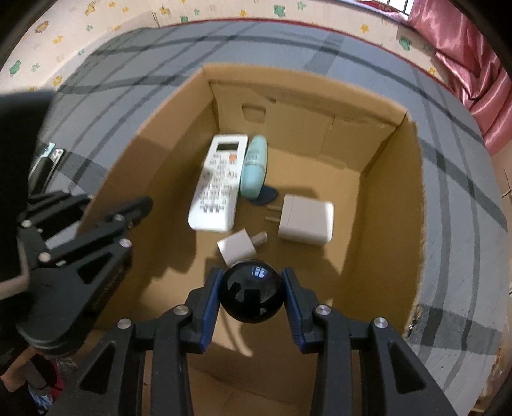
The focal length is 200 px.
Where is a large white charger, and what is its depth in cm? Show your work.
Location: (305, 219)
Opposite edges: (296, 241), (304, 197)
Size in the image = √((304 - 296)² + (241 - 197)²) = 45 px
Real size ≈ 4.3 cm
Distance from the camera = focal length × real size / size in the image = 200 × 4.3 / 45 = 19.1 cm
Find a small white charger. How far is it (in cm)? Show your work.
Location: (238, 248)
Opposite edges: (222, 256), (266, 234)
Size in the image = √((266 - 222)² + (256 - 234)²) = 49 px
Real size ≈ 4.5 cm
Distance from the camera = focal length × real size / size in the image = 200 × 4.5 / 49 = 18.4 cm
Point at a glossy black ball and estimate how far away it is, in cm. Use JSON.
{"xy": [251, 291], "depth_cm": 9.7}
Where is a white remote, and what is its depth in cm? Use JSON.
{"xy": [219, 182], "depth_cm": 20.6}
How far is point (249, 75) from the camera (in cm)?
15.9
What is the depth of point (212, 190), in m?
0.202
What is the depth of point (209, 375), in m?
0.155
